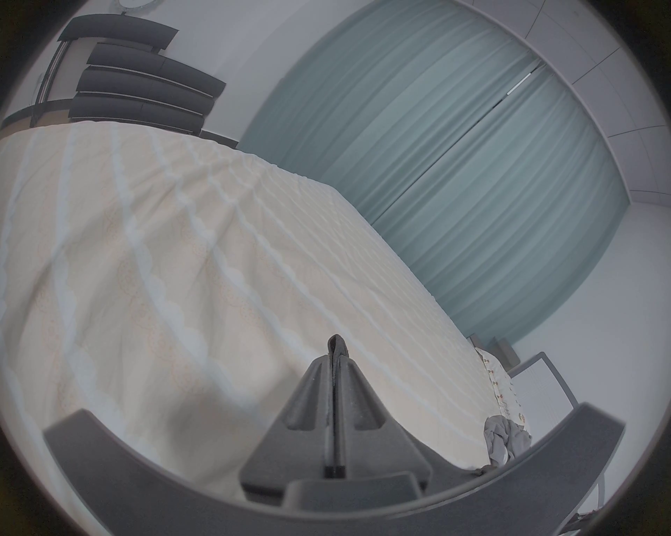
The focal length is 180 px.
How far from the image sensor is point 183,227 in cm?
15.4

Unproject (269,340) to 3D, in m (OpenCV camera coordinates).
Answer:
(-0.060, 0.067, 0.153)

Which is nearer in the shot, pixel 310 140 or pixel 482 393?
pixel 482 393

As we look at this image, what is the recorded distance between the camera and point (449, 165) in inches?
40.42

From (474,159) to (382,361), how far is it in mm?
1459

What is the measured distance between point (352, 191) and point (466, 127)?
993 mm

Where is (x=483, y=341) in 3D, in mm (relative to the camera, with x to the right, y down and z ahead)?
(1386, 694, 1321)

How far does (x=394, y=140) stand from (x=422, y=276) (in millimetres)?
1031

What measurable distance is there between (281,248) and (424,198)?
1224 mm

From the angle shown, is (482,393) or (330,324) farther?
(482,393)

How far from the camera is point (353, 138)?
3.913ft

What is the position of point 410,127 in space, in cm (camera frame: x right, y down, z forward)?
(53.9, -100.4, 103.9)

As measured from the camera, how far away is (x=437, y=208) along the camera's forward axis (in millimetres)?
1139

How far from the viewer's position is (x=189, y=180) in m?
0.200

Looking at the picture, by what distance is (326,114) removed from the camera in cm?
120.1

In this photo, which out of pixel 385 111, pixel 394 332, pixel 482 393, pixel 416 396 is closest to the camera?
pixel 416 396

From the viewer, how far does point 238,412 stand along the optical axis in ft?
0.309

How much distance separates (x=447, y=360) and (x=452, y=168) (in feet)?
4.024

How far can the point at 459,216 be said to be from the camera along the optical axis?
1098 millimetres

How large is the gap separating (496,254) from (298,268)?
1.488 m

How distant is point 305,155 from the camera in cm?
135.4

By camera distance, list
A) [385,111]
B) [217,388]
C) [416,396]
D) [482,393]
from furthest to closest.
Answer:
[385,111] → [482,393] → [416,396] → [217,388]
